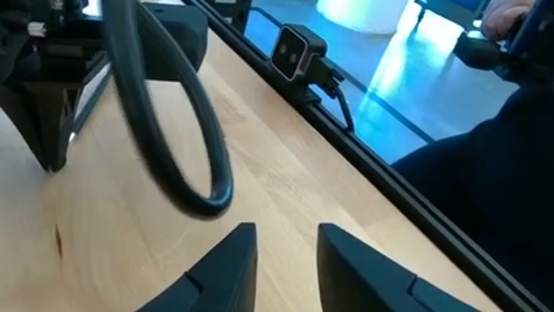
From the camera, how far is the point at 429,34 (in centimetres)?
391.6

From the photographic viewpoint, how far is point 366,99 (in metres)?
2.55

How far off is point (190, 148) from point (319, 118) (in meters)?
0.14

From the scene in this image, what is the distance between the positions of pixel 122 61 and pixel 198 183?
0.621 ft

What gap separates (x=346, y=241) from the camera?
9.4cm

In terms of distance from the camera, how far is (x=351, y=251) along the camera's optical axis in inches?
3.44

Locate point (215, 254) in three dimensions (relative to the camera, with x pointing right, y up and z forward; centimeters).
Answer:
(-1.3, -2.0, 8.4)

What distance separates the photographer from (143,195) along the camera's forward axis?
0.26m

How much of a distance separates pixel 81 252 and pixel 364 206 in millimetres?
198

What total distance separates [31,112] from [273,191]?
0.534ft

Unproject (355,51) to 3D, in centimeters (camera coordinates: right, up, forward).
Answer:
(56.8, 76.6, 315.9)

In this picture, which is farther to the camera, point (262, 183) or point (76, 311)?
point (262, 183)

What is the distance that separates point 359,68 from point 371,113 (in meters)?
0.63

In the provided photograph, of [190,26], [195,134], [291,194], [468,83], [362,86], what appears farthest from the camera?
[468,83]

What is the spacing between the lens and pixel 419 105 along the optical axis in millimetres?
2649

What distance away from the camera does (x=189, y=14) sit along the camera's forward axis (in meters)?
0.24

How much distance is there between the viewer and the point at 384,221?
1.018 ft

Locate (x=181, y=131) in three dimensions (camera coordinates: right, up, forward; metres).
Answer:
(-0.076, 0.019, 0.328)

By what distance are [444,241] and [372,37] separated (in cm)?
345.4

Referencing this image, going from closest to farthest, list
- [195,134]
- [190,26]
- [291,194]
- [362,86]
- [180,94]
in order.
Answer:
[190,26] < [291,194] < [195,134] < [180,94] < [362,86]

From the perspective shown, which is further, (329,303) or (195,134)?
(195,134)

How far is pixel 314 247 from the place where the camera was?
0.27 m

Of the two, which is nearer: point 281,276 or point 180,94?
point 281,276
